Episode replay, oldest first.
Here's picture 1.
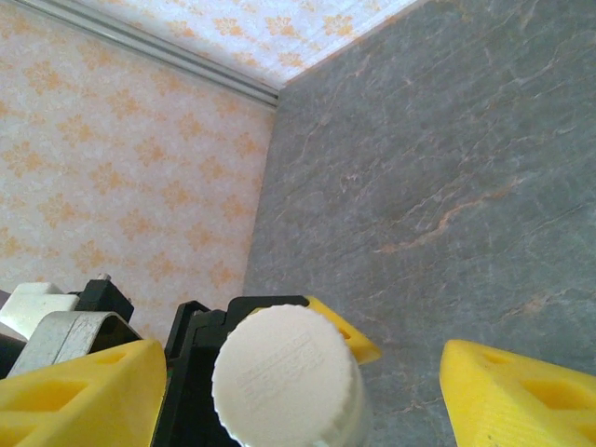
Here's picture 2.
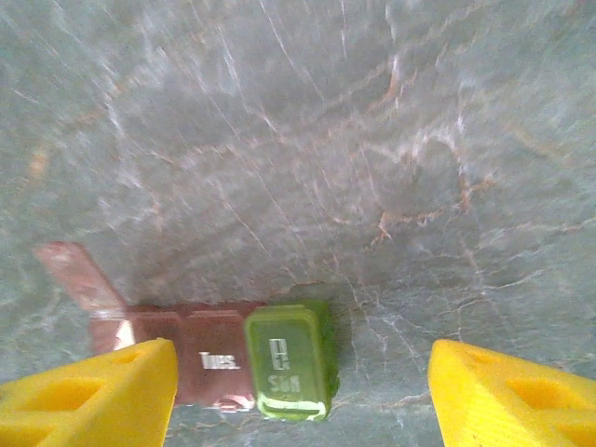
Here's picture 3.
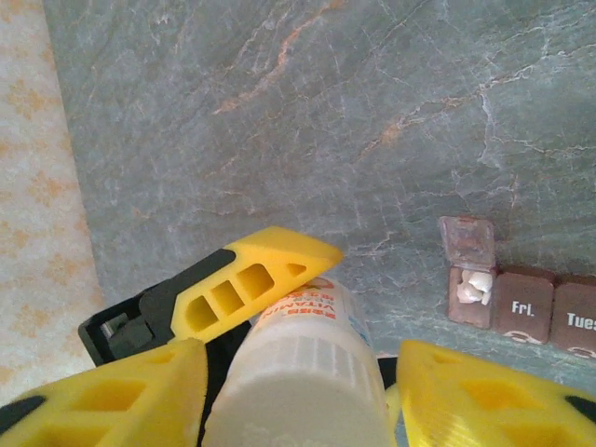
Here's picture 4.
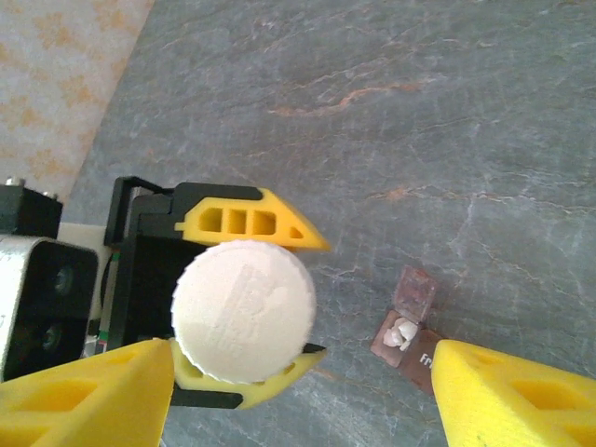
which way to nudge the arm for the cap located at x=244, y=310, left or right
left
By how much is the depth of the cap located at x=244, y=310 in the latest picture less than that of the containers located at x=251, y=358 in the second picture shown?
1.3 inches
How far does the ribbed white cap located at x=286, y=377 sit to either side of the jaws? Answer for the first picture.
left: 0.2 inches
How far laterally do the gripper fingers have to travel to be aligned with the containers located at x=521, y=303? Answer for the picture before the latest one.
right: 4.9 inches
